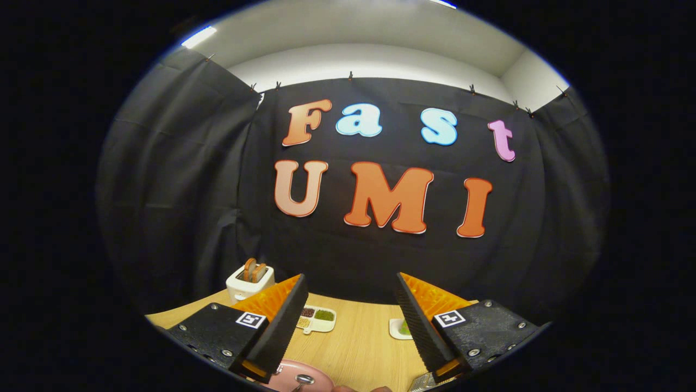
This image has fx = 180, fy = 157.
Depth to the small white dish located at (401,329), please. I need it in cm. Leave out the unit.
46.5
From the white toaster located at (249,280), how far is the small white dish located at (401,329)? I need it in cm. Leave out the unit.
56.2
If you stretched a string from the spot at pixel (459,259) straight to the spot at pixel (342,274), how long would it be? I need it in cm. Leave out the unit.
56.0
